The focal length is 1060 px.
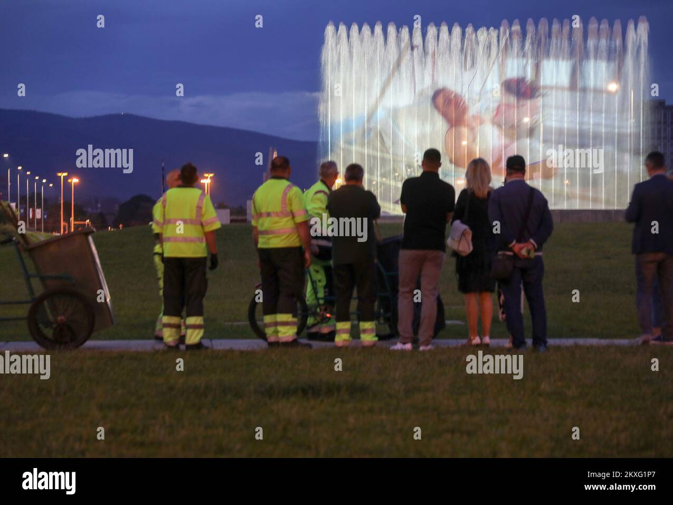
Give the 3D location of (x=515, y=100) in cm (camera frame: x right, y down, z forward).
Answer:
(983, -834, 5823)

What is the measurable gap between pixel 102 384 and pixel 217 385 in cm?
98

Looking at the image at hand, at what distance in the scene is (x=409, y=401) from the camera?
7.92 meters

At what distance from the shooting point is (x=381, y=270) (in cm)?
1230

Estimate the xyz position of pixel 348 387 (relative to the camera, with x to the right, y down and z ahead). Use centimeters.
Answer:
(10, 107, 841)

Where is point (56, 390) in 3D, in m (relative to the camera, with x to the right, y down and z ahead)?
(-2.23, 1.09, 8.43)

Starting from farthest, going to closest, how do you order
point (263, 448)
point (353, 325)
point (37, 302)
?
point (353, 325)
point (37, 302)
point (263, 448)

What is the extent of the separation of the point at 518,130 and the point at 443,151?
4.32 m

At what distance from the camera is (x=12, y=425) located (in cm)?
714

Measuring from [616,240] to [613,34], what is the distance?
2623 centimetres

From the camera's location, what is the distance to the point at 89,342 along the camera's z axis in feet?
40.9

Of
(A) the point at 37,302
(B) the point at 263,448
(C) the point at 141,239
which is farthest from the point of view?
(C) the point at 141,239

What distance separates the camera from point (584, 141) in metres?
58.7

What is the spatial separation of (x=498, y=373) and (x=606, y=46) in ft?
167

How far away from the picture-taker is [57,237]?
1127cm

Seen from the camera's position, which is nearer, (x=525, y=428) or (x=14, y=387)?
(x=525, y=428)

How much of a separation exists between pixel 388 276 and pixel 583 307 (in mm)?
7141

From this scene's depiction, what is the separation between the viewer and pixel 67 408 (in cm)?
773

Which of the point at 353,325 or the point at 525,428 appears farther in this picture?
the point at 353,325

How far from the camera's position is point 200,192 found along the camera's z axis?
11183mm

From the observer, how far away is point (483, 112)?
5764cm

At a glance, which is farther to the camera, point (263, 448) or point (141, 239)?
point (141, 239)

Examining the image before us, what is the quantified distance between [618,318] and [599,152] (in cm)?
4335
